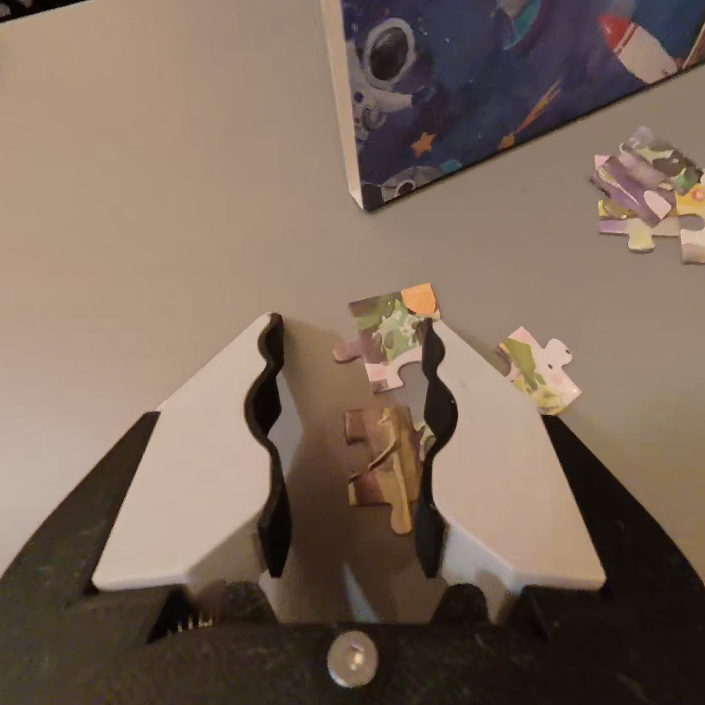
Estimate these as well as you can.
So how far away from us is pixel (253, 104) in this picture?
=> It's about 17.7 centimetres away.
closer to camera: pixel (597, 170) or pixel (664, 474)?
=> Pixel (664, 474) is in front.
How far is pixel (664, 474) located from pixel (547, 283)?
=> About 7.7 centimetres.
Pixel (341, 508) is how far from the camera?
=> It's 13.8 centimetres away.
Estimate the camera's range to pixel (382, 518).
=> Somewhere near 13.8 centimetres.
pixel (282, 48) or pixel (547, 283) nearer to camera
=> Pixel (547, 283) is in front.
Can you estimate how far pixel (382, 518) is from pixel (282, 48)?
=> I'd say 19.1 centimetres.
